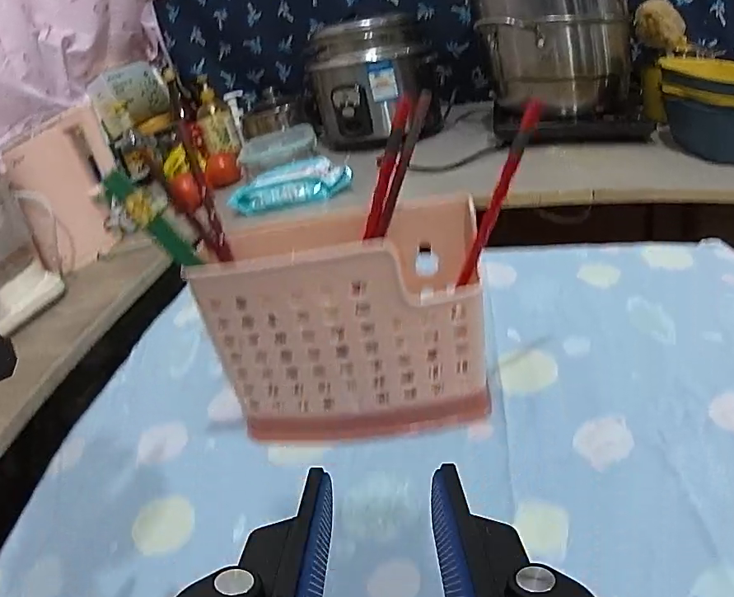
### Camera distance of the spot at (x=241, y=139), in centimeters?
I'd say 115.9 centimeters.

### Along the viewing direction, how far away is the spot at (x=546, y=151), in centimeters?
Maybe 78.7 centimeters.

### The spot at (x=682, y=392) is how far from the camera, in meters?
The depth is 0.322 meters.

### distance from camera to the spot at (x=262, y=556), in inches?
3.2 inches.

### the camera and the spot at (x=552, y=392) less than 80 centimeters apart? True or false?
true

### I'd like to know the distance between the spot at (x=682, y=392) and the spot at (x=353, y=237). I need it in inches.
Around 10.5 inches, point to point.

